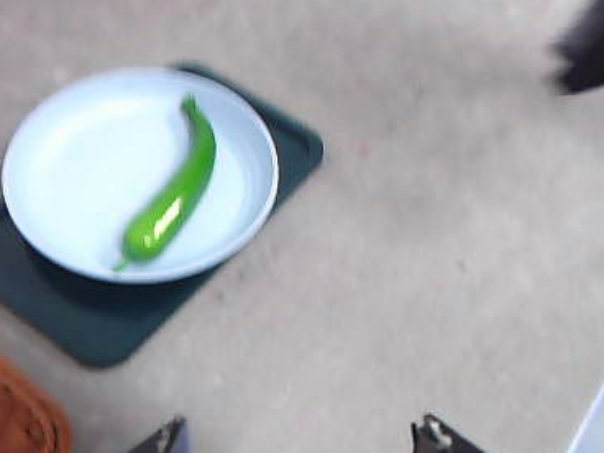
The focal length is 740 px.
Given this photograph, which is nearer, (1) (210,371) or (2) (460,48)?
(1) (210,371)

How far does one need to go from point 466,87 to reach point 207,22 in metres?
0.246

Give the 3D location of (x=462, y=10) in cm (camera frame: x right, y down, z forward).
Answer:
(15.5, -20.8, 74.5)

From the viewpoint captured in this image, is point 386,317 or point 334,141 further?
point 334,141

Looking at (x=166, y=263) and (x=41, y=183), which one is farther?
(x=41, y=183)

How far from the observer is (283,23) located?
71.8 centimetres

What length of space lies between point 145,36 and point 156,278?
0.899 feet

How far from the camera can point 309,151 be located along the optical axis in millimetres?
618

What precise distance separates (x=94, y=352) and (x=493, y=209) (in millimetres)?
325

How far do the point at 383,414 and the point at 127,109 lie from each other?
334mm

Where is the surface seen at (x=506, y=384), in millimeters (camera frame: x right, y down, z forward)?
(141, 109, 506)

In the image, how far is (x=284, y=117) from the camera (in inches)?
25.04

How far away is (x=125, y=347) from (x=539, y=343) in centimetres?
29.0

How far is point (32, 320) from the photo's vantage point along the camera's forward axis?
51.1 centimetres

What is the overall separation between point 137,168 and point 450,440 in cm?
51.3

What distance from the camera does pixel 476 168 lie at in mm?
625

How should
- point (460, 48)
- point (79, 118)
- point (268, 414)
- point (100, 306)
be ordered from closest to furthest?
1. point (268, 414)
2. point (100, 306)
3. point (79, 118)
4. point (460, 48)

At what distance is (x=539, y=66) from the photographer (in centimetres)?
70.4

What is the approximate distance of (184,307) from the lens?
527 millimetres

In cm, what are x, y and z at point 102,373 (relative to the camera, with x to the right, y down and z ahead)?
(-13.3, 9.8, 49.3)

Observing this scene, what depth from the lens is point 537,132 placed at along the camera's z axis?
0.654 m

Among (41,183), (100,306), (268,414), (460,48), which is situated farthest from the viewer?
(460,48)

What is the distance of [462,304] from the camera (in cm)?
54.3
